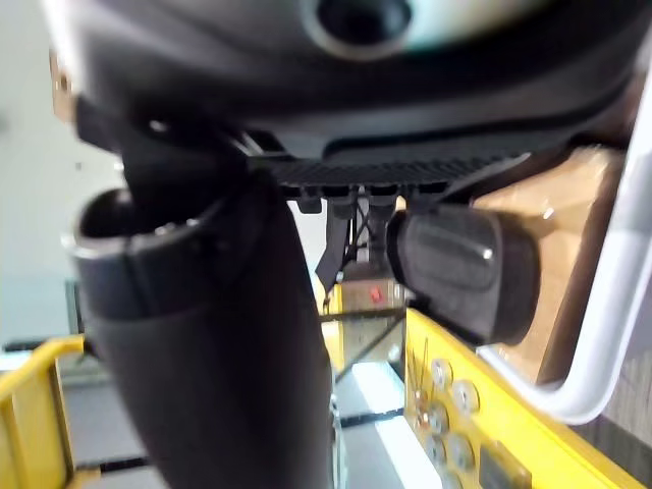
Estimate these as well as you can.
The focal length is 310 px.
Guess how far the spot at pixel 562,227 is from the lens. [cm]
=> It's 26.1 cm away.
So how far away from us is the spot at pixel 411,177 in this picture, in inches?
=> I'd estimate 2.9 in.
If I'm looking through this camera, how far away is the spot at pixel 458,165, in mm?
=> I'd say 66 mm.
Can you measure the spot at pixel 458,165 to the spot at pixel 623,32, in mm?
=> It's about 31 mm.
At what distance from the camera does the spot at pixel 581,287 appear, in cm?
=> Maybe 25.9 cm.
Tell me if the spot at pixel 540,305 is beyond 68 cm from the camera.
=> No
